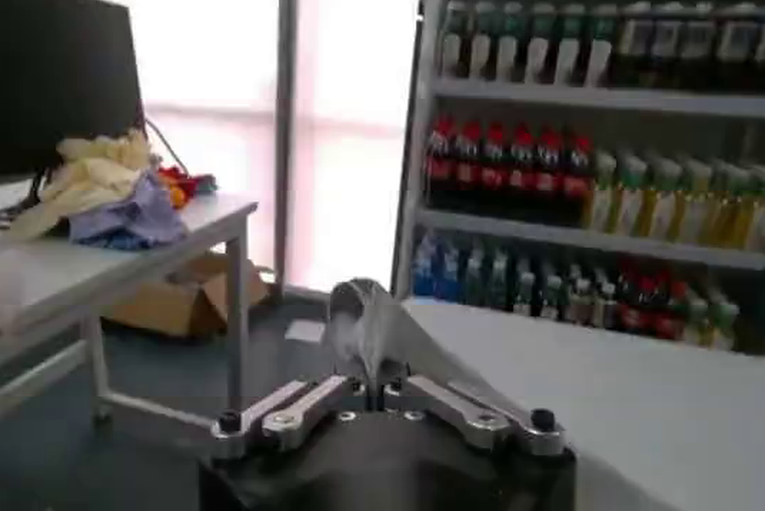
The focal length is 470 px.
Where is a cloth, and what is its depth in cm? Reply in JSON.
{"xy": [139, 221], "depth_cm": 78.3}
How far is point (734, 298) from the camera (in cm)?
128.8
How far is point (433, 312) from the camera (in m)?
0.610
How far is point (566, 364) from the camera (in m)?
0.512
